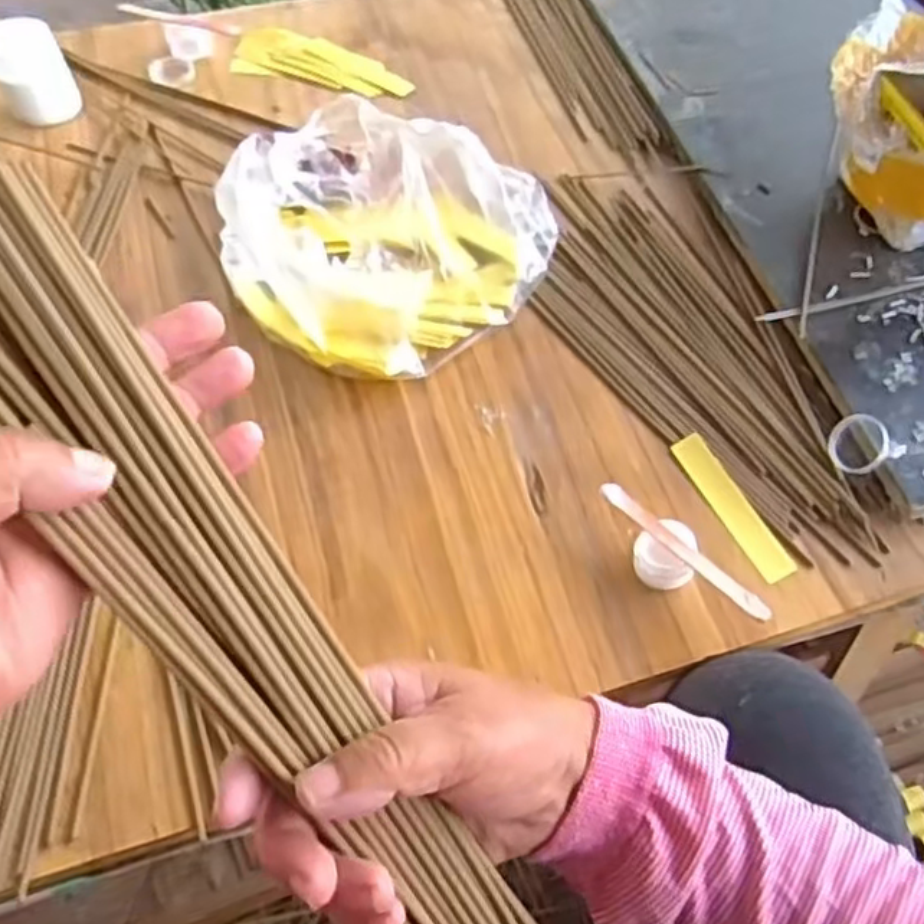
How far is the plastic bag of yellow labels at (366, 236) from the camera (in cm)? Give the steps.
Opposite edges: (219, 236), (558, 236)
Actual size ≈ 24.4 cm
Size in the image = 558 − 219 = 339 px
Focal length ≈ 930 px
Depth = focal length × actual size / size in the image = 930 × 24.4 / 339 = 66.9 cm
